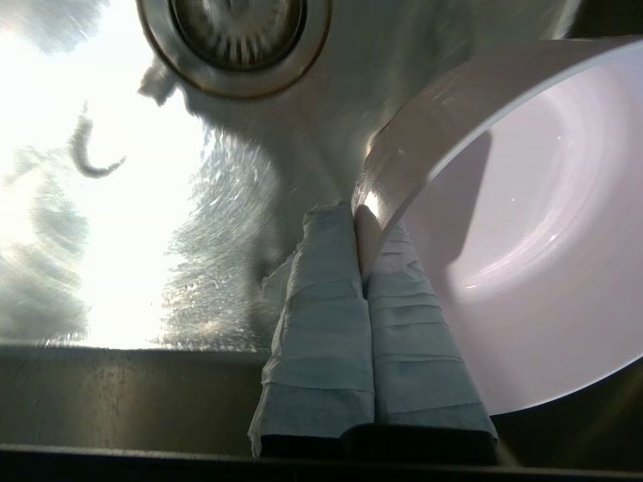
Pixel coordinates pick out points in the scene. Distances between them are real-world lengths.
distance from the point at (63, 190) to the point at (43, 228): 33mm
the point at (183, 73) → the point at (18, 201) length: 148mm
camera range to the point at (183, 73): 294mm
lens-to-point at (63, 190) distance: 306mm
